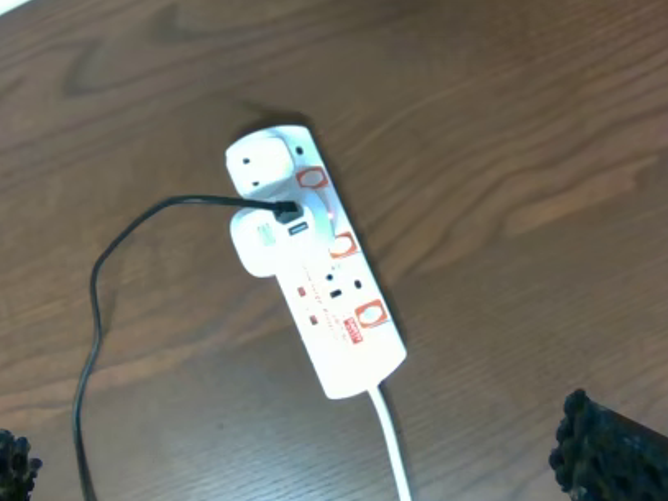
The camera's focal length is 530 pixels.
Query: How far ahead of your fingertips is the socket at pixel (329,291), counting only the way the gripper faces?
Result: 27.3 cm.
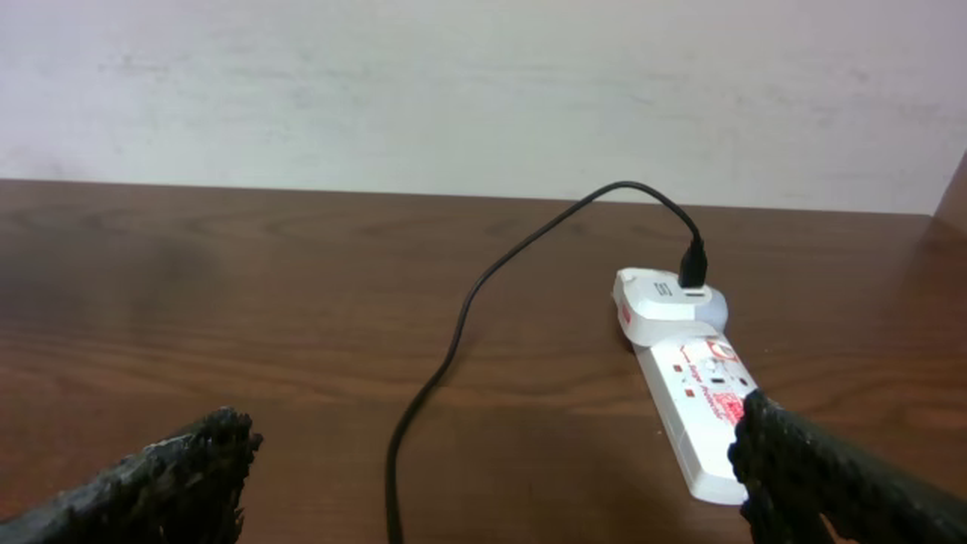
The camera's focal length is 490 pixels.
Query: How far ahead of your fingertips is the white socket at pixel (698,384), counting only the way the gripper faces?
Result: 17.9 cm.
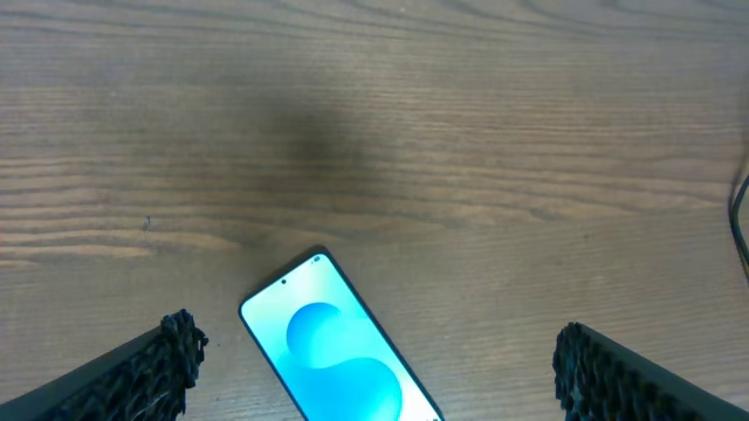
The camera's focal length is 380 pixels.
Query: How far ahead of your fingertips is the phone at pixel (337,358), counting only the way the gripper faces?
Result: 12.0 cm.
